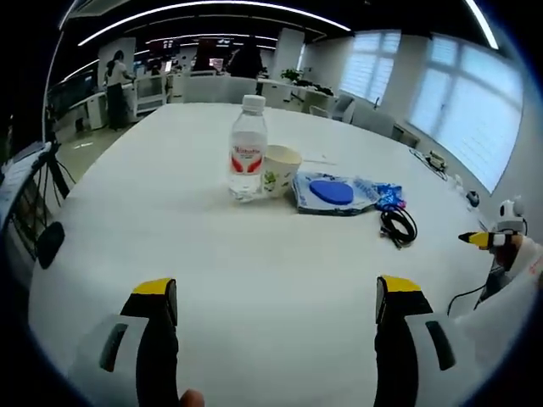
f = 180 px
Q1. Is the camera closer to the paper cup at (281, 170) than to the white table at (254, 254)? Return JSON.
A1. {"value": false}

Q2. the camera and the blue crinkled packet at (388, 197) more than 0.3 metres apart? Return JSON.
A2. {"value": true}

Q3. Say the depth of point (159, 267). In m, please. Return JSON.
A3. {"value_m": 0.191}

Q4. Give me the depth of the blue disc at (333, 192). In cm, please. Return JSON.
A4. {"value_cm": 37.3}

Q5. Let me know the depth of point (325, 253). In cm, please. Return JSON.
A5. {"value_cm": 26.5}

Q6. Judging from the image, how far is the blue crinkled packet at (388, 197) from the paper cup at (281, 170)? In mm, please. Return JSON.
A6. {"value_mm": 309}

